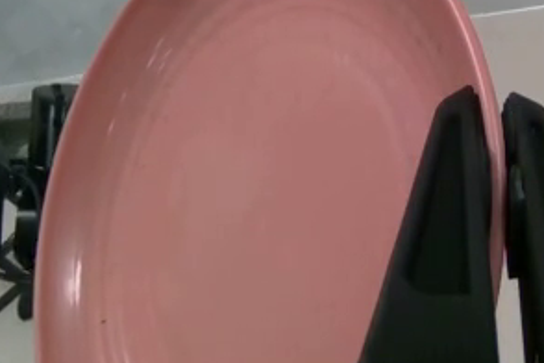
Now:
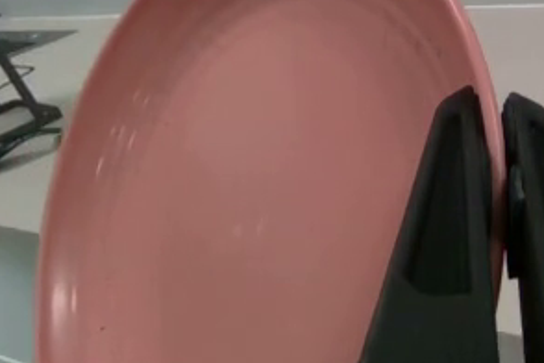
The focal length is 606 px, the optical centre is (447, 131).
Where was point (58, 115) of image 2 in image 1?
hidden
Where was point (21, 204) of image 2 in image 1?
hidden
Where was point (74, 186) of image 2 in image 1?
moved
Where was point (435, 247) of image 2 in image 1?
on the gripper
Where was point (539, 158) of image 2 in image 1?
on the gripper
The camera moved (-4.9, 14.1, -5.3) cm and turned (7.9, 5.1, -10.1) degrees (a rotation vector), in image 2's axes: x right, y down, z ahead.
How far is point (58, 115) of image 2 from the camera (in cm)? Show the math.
In image 1: hidden, so can't triangulate
Depth by eye ~ 72.5 cm
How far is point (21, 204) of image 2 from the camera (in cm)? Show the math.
In image 1: hidden, so can't triangulate
Depth by eye ~ 54.4 cm
